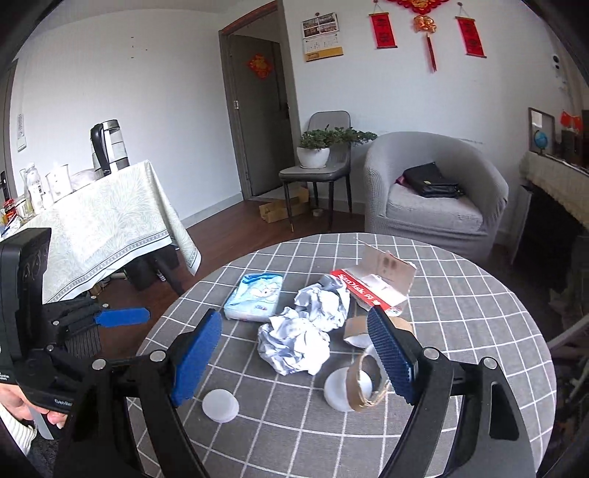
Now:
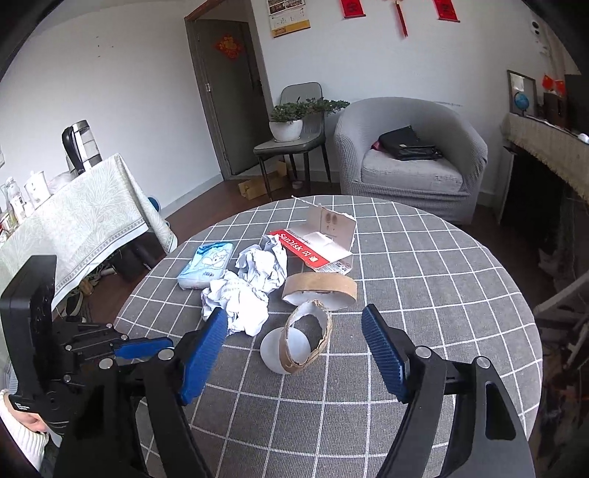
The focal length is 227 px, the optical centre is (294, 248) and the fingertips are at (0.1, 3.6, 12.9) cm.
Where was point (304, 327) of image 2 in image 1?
[366, 367]
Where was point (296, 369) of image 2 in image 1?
[366, 407]
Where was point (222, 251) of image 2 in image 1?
[272, 283]
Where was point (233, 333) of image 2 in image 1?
[294, 372]
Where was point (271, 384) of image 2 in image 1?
[335, 421]
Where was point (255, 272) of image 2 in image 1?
[319, 312]
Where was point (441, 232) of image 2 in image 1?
[475, 277]
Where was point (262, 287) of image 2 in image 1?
[323, 327]
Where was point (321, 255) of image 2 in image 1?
[382, 299]
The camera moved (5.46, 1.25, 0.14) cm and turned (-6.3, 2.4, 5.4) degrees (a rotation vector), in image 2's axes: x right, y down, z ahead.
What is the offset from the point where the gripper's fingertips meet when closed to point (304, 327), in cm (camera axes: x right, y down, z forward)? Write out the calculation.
Same point in image 1: (366, 367)
Lens distortion: too large to triangulate
Estimated depth: about 18.9 cm
Right of the camera: about 0.9 cm
Down from the camera: about 6.9 cm
From the fingertips = (right, down, depth) - fingertips = (0.9, 6.9, 18.9) - (0.1, 3.6, 12.9) = (0.8, 3.3, 6.0) cm
Between the fingers? no
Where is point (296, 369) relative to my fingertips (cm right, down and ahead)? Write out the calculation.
Same point in image 1: (366, 407)
Lens distortion: too large to triangulate
Estimated depth: about 14.1 cm
Right of the camera: about 0.2 cm
Down from the camera: about 8.4 cm
From the fingertips = (right, down, depth) - fingertips = (0.2, 8.4, 14.1) - (0.1, 3.6, 12.9) = (0.1, 4.8, 1.2) cm
Between the fingers? no
